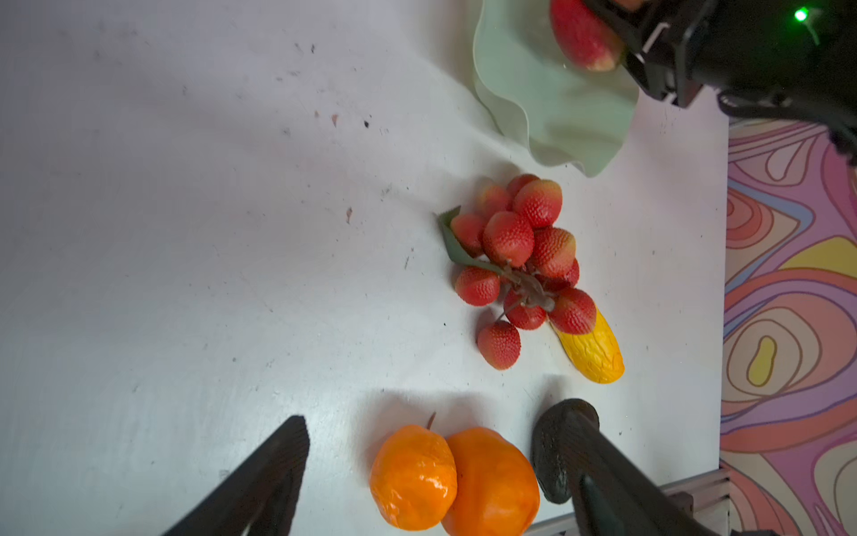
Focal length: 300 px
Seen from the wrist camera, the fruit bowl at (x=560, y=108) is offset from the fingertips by fifteen centimetres to the right.
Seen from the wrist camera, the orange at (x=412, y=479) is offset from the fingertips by one centimetre to the left.
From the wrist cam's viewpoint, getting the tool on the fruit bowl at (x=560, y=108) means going up.
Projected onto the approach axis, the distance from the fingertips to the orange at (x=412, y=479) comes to five centimetres.
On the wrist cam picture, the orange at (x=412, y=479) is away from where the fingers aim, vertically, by eleven centimetres down.
